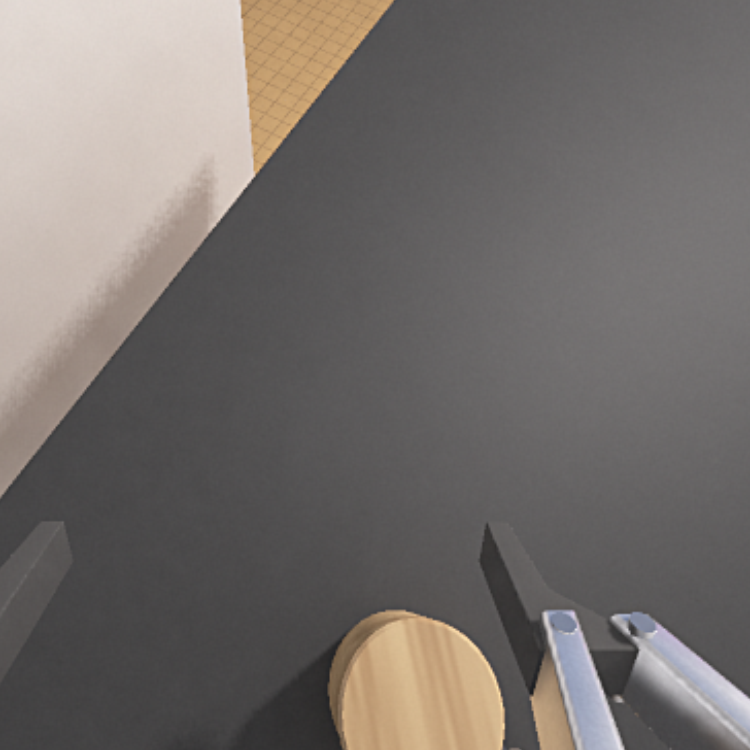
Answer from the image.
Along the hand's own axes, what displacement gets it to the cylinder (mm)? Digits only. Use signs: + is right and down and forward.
(38, 62, -4)
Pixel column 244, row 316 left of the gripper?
Yes
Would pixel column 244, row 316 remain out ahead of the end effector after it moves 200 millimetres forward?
No
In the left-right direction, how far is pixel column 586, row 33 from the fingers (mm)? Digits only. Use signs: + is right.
189
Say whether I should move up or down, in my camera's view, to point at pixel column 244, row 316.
up
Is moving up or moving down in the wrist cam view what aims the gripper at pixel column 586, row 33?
up
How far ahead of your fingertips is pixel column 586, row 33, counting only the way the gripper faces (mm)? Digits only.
296
